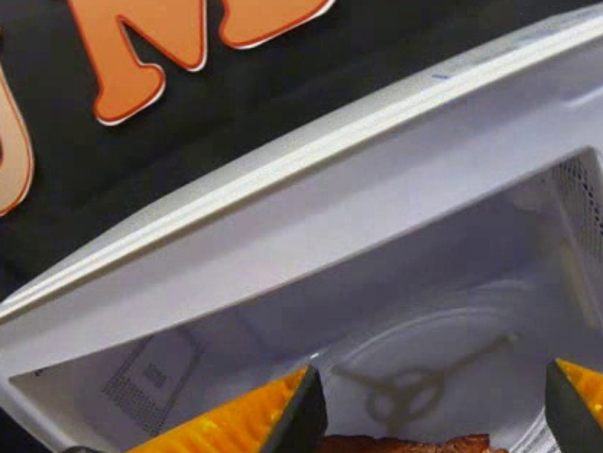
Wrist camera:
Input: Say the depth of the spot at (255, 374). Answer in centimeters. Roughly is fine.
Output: 39
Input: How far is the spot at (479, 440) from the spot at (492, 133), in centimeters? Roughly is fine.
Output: 19
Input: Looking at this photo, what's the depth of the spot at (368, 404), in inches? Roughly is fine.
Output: 12
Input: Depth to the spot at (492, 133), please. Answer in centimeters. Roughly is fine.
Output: 9
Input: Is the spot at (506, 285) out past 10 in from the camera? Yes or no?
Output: yes
